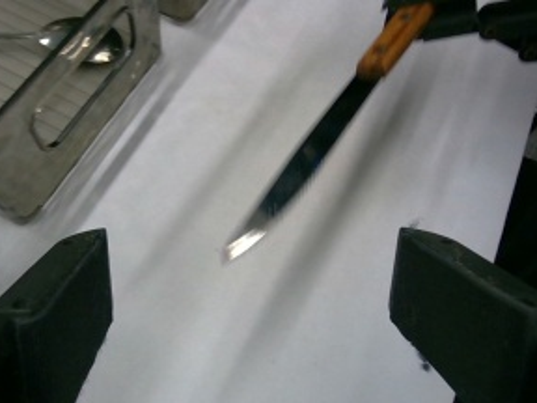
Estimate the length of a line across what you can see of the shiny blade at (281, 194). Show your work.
Physical size ≈ 10.9 cm
Edge pixels: (234, 259), (366, 80)
Size in pixels = √((366 − 234)² + (259 − 80)²) = 222 px
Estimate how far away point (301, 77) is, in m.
0.28
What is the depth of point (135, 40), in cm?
23.0
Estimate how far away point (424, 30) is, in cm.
19.2
